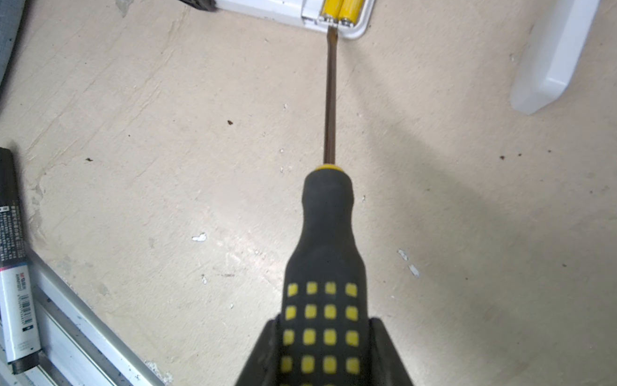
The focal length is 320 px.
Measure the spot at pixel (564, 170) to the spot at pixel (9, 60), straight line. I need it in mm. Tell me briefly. Around 386 mm, point to point.
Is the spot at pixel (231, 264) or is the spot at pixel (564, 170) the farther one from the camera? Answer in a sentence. It would be the spot at pixel (231, 264).
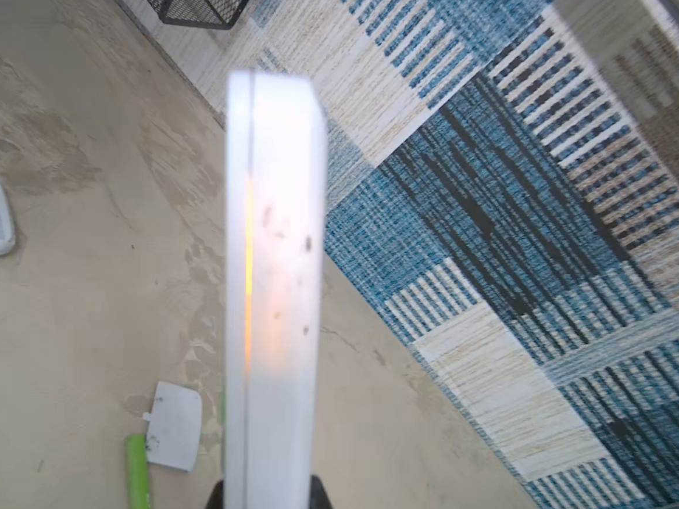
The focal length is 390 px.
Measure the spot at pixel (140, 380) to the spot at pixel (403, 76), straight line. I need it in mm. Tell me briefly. Around 419 mm, point to point.
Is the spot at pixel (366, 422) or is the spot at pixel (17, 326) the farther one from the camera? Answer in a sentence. It would be the spot at pixel (366, 422).
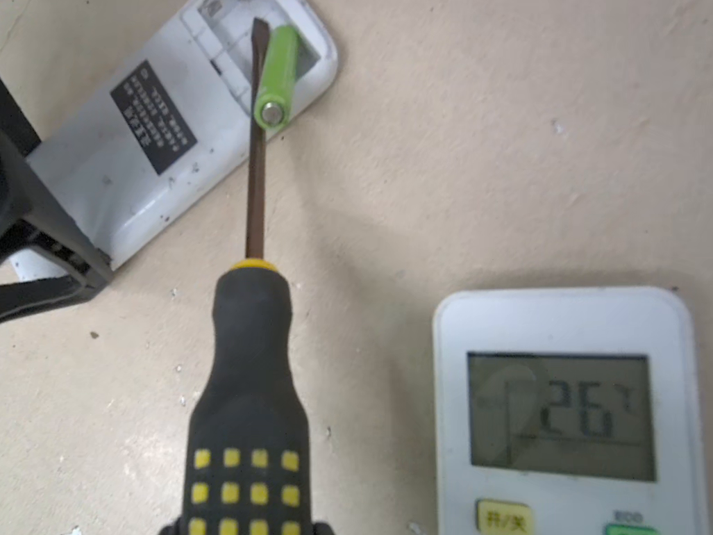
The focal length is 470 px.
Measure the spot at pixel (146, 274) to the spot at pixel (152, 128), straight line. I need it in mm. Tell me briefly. Around 49 mm, point to point.
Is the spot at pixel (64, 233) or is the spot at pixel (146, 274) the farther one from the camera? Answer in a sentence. It would be the spot at pixel (146, 274).
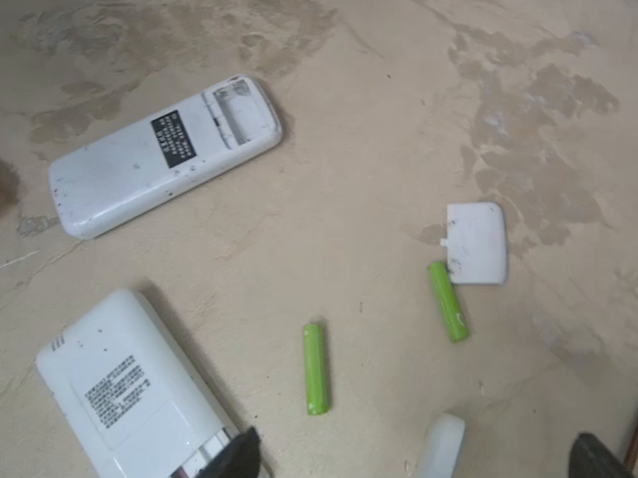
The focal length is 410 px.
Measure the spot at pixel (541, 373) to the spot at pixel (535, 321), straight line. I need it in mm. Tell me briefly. Around 26 mm, point to point.
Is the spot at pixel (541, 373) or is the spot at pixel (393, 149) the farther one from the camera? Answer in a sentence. It would be the spot at pixel (393, 149).
